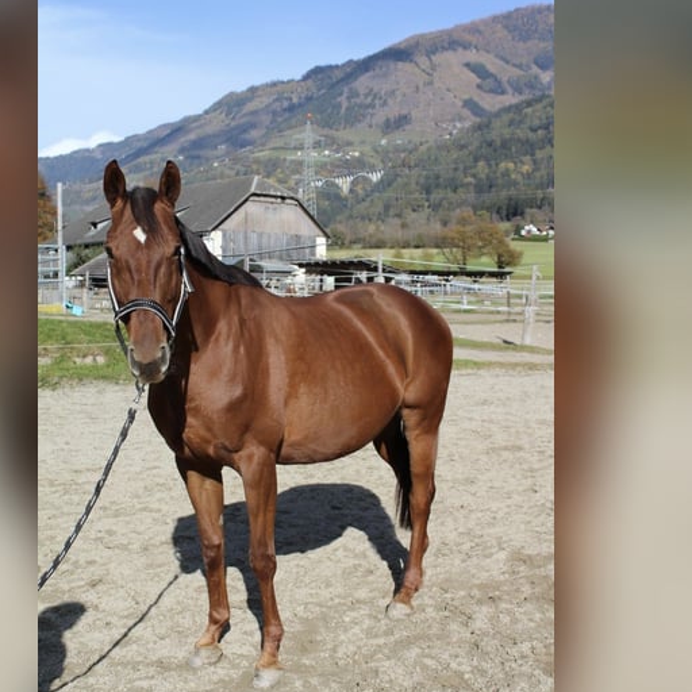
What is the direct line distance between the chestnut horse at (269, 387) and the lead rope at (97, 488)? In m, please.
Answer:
About 0.78 m
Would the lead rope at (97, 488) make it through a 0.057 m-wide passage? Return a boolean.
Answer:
True
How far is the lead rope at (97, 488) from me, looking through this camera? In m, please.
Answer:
About 3.50 m
